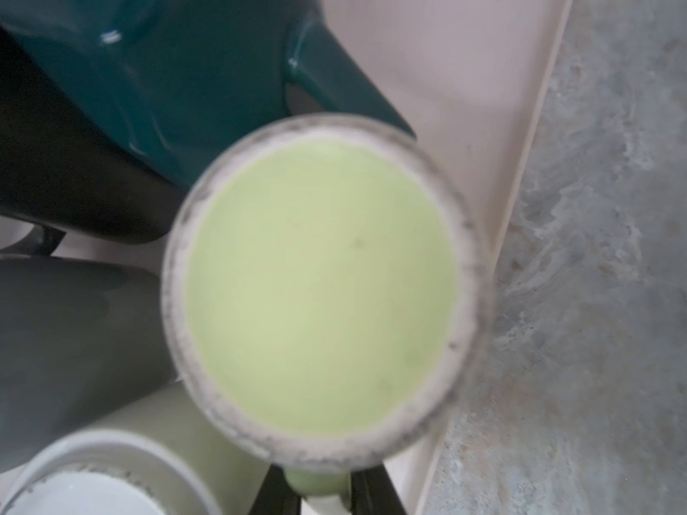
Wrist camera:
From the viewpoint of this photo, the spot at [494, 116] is 16.5 centimeters away.
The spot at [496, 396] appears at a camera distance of 14.8 centimeters.
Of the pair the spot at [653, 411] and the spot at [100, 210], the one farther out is the spot at [653, 411].
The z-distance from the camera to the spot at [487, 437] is 14.6 centimeters.
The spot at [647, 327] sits 14.8 centimeters from the camera.
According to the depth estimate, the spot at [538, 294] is 15.3 centimeters from the camera.
